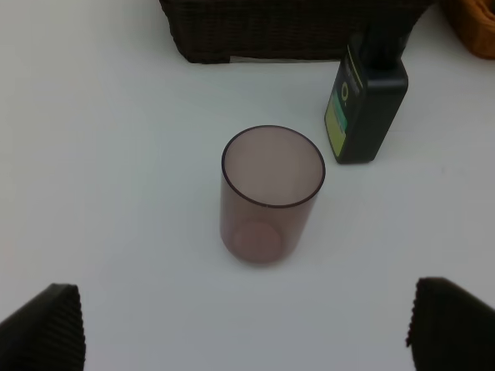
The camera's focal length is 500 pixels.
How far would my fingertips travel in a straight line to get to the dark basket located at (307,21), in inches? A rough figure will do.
about 17 inches
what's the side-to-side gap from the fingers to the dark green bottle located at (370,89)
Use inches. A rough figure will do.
4 inches to the right
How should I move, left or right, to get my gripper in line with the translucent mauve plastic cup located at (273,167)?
right
